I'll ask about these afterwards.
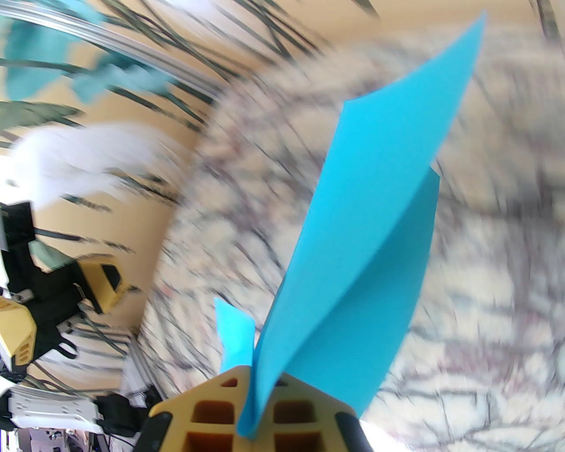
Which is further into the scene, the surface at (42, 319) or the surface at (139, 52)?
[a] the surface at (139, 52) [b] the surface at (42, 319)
[a] the surface at (139, 52)
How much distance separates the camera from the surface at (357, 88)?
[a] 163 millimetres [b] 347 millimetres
[b] 347 millimetres
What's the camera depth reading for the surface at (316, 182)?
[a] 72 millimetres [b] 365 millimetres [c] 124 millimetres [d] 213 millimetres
[b] 365 millimetres
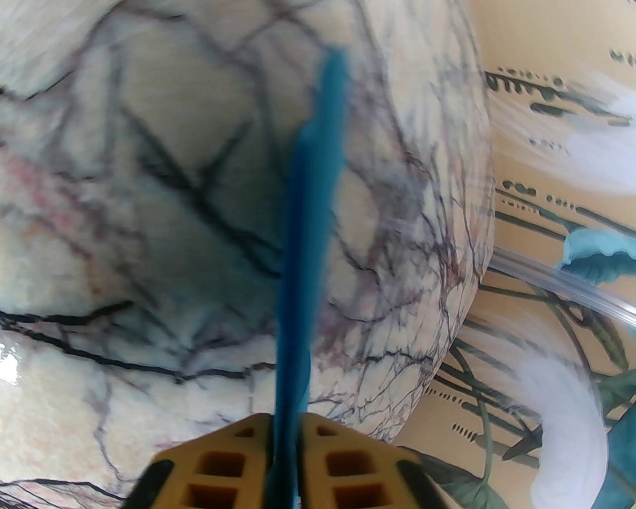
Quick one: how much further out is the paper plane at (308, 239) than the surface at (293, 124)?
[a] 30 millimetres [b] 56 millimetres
[a] 30 millimetres
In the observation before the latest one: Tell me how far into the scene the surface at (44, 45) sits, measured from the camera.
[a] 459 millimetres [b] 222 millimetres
[a] 459 millimetres
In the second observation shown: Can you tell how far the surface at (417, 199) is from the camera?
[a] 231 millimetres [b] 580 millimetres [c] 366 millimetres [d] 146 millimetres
[a] 231 millimetres
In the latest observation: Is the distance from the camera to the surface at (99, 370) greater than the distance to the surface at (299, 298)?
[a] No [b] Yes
[a] No
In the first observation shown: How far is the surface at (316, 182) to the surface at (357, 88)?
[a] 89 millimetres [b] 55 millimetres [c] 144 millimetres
[c] 144 millimetres
